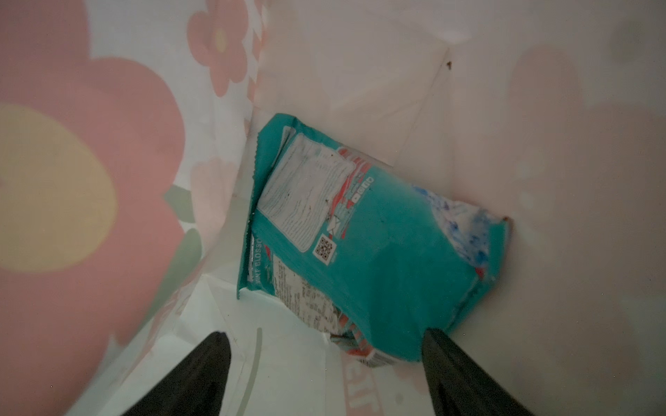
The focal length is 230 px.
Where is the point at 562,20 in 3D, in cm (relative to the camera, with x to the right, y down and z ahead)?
(9.1, -6.9, 9.6)

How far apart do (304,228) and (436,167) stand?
3.22 inches

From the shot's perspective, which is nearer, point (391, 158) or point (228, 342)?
point (228, 342)

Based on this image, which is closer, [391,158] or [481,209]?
[481,209]

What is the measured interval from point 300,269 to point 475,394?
0.306 feet

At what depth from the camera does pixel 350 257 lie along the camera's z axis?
0.124 meters

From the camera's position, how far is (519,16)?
0.106 m

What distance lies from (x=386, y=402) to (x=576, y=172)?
152 mm

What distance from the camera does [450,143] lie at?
0.419 ft

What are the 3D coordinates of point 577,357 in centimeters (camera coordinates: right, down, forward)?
(9.0, 5.1, 8.9)

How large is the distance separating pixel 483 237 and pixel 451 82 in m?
0.078

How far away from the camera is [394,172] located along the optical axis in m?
0.154

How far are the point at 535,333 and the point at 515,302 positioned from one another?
0.039ft

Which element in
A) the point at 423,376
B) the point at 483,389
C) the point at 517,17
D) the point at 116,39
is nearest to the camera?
the point at 483,389

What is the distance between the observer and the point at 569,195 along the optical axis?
0.304 ft

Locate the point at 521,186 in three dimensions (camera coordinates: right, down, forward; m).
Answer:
(0.081, -0.008, 0.104)

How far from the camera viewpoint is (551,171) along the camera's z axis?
9.7cm

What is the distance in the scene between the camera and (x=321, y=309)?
13.7 centimetres

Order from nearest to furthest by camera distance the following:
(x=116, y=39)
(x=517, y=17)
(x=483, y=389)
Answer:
(x=483, y=389)
(x=116, y=39)
(x=517, y=17)

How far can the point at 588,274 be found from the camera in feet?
0.289

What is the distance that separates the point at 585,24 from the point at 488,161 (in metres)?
0.053

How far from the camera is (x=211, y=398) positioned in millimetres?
82
